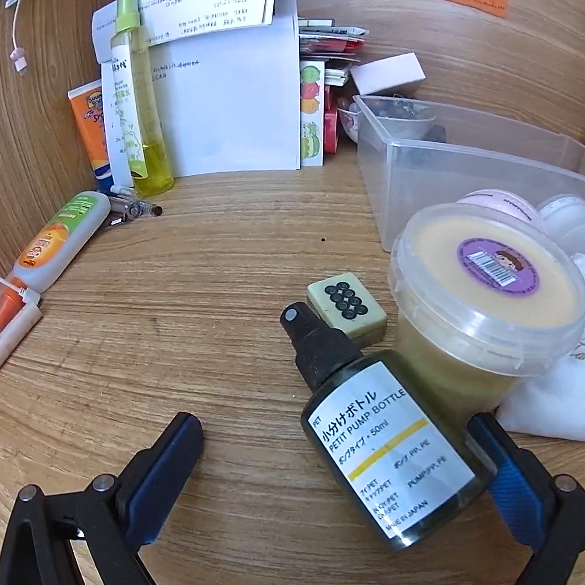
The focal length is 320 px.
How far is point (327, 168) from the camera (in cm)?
28.0
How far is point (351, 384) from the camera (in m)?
0.09
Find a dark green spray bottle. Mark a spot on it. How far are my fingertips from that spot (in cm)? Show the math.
Where the fingertips would meet: at (333, 408), depth ≈ 13.1 cm
Dark green spray bottle: at (390, 442), depth ≈ 7.4 cm
Ahead = object depth − fingertip depth = 7.4 − 13.1 = -5.7 cm
Right of the fingertips ≈ 1.4 cm
Down from the fingertips ≈ -0.6 cm
Total distance = √(ahead² + right² + down²) = √((-5.7)² + 1.4² + (-0.6)²) = 5.9 cm
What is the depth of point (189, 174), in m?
0.28
